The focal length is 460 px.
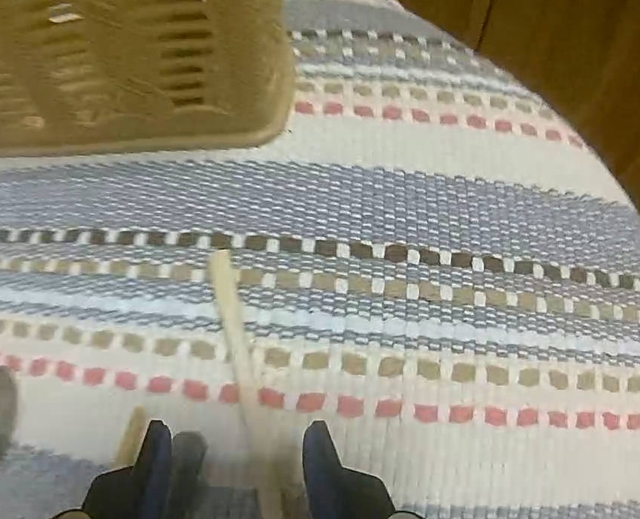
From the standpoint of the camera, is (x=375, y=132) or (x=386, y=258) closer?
(x=386, y=258)

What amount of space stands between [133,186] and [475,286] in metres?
0.139

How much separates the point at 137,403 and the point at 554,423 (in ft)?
0.485

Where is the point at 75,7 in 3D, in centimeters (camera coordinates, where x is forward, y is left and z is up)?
(11.5, 7.1, 8.3)

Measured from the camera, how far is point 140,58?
0.459 feet

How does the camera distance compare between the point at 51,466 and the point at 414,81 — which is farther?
the point at 414,81

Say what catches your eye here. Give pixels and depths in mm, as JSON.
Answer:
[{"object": "dark handle", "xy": [186, 477], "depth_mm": 132}, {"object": "basket", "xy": [62, 4], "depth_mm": 113}]

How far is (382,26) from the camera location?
223 mm

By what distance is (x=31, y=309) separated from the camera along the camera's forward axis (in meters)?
0.156

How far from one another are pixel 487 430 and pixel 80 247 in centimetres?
16.7

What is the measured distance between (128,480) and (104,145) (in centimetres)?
15.1

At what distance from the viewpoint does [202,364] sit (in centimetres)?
14.9

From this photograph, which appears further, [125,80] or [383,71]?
[383,71]

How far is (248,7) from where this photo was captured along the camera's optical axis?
0.127 m

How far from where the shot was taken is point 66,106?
16.0 cm

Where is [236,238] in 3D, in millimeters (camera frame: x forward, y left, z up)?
(169, 30, 8)

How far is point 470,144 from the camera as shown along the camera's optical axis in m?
0.188

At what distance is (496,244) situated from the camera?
0.556 ft
